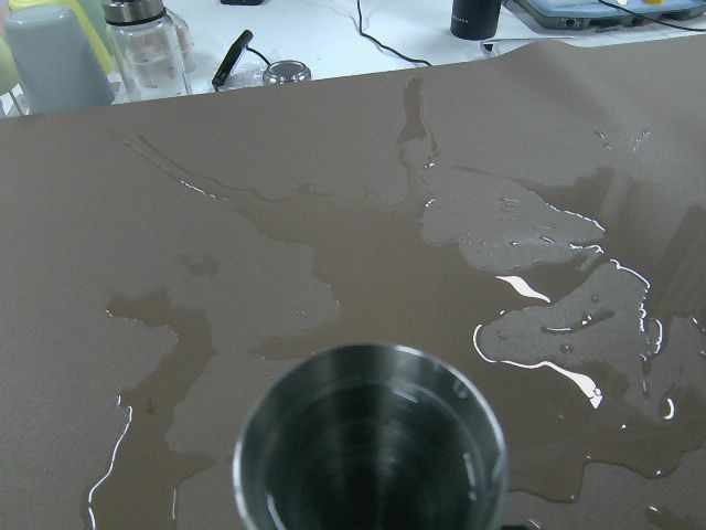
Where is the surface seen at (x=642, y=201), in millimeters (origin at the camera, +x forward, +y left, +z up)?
(322, -182, 42)

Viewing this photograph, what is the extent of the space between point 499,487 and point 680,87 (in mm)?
464

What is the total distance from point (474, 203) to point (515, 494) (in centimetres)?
18.1

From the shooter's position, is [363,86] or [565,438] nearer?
[565,438]

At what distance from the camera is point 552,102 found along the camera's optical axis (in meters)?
0.415

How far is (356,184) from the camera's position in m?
0.343

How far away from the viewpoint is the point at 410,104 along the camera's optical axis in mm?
421

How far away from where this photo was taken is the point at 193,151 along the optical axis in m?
0.377

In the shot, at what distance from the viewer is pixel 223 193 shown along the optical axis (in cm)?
34.0

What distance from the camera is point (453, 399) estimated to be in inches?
3.98

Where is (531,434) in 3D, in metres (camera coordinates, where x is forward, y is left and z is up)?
(0.215, -0.074, -0.070)

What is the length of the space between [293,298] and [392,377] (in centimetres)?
16.8

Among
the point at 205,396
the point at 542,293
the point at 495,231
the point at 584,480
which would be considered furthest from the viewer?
the point at 495,231

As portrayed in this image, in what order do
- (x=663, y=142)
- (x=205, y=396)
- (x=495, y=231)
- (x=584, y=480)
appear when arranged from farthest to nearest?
(x=663, y=142)
(x=495, y=231)
(x=205, y=396)
(x=584, y=480)

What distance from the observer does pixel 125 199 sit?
0.339m

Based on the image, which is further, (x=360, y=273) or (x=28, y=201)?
(x=28, y=201)

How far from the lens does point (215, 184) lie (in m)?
0.347

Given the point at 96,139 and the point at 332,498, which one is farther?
the point at 96,139

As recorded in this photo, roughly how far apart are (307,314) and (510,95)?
10.99 inches

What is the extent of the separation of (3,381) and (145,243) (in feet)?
0.339

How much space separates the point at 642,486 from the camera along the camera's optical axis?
0.651 feet

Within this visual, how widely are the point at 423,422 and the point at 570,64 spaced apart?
17.36 inches

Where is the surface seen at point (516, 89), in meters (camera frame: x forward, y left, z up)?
(0.432, -0.137, 0.150)
